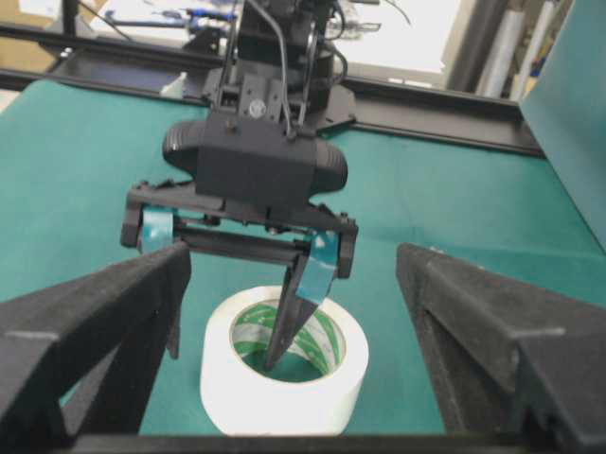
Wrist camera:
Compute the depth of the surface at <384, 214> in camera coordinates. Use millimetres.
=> 661
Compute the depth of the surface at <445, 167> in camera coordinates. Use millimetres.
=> 782
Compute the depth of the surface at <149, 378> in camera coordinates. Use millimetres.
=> 129
